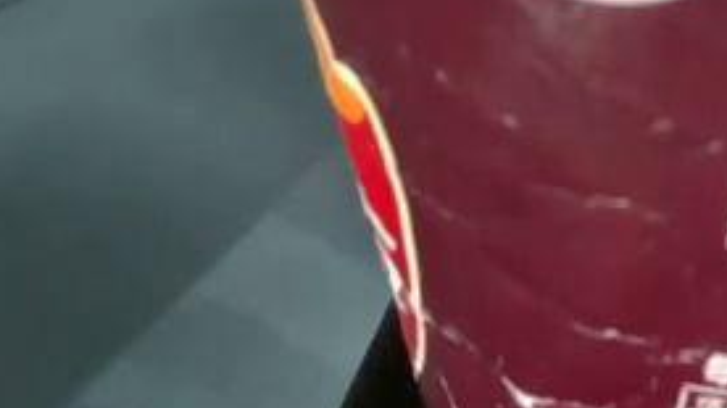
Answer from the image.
Is the point at <301, 67> nearer to the camera than the point at <9, 288>, or the other way round?
=> the point at <9, 288>
Which one is deeper in the image, the point at <104, 325> or the point at <238, 75>?
=> the point at <238, 75>
Is the point at <185, 375> nearer than 14 centimeters to the camera or not? True or false?
=> false
Kindly provide the distance between the point at <238, 75> and the point at <185, 375>. I need it in centimetres.
=> 14.4 centimeters
I'm checking: the point at <343, 217> further than 10 centimeters from the camera? True or false?
=> true
